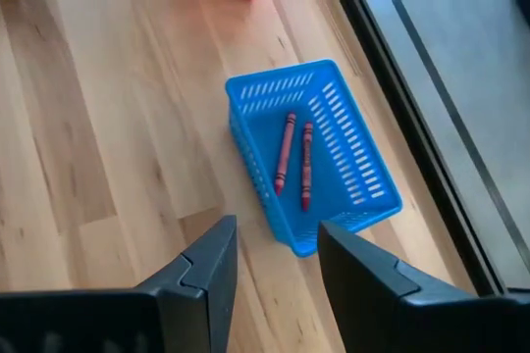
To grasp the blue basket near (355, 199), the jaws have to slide right.
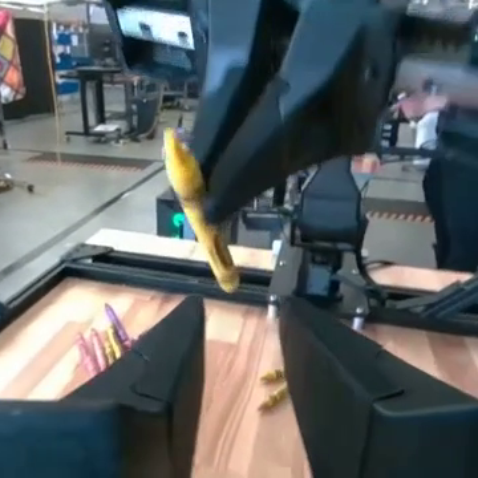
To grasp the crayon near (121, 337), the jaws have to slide left.
